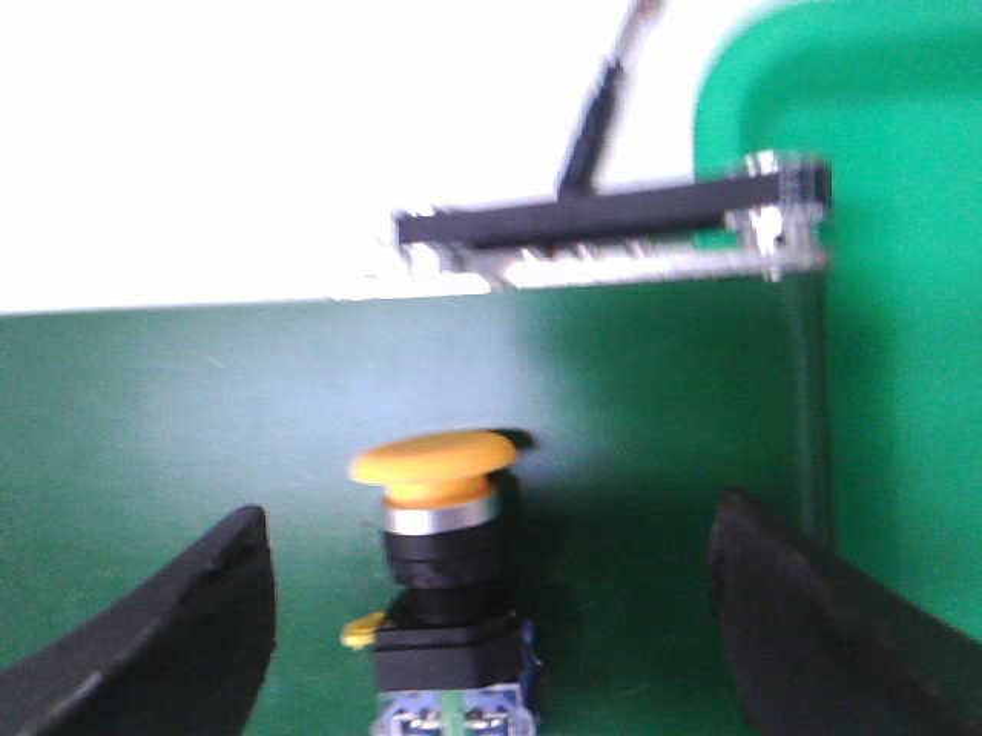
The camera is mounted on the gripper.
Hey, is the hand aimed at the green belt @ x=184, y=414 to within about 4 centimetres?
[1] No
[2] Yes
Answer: [1] No
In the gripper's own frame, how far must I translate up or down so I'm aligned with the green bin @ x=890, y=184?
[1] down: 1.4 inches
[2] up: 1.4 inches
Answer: [2] up: 1.4 inches
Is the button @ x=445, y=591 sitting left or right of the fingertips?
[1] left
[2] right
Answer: [1] left
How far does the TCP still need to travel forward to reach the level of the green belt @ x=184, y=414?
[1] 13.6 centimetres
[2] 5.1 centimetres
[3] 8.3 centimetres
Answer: [3] 8.3 centimetres
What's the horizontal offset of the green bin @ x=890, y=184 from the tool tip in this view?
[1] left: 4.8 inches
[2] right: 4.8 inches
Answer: [2] right: 4.8 inches
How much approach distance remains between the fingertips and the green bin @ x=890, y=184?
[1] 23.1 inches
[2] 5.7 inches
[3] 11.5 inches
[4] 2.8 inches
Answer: [2] 5.7 inches
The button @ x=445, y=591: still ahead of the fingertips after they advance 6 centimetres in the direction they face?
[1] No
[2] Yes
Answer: [1] No
